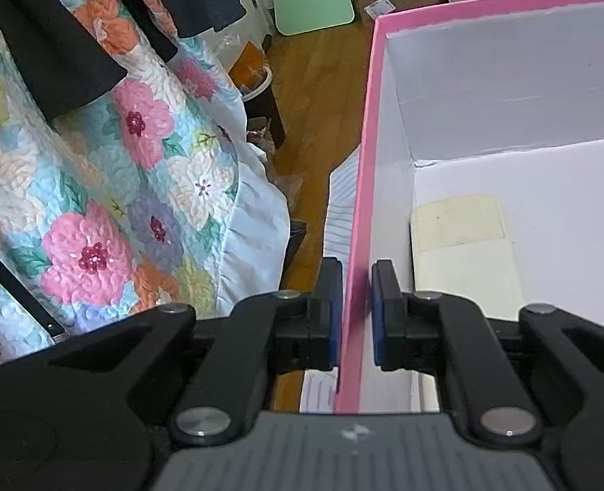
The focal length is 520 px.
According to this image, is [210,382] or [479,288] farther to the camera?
[479,288]

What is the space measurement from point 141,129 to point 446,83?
77.2cm

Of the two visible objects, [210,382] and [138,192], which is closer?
[210,382]

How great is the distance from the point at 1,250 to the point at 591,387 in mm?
704

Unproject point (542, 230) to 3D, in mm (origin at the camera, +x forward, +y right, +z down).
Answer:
(270, 134, -5)

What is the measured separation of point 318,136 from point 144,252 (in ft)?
3.24

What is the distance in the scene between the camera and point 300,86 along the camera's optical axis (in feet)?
6.49

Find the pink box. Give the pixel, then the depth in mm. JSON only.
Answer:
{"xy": [600, 68], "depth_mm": 260}

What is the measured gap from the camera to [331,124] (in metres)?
1.74

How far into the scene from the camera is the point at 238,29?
2098mm

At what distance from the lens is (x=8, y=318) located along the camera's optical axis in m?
0.64

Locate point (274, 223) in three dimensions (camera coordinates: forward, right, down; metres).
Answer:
(1.165, -0.061, -0.049)

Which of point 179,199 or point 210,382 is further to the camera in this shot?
point 179,199

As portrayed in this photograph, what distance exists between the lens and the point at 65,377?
0.07 metres

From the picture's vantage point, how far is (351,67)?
1963 mm

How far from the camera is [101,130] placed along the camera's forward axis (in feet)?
2.78

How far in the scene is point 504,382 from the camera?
0.231ft

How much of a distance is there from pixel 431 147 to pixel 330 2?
7.042 ft

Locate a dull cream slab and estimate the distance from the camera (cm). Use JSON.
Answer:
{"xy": [467, 253], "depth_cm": 25.7}
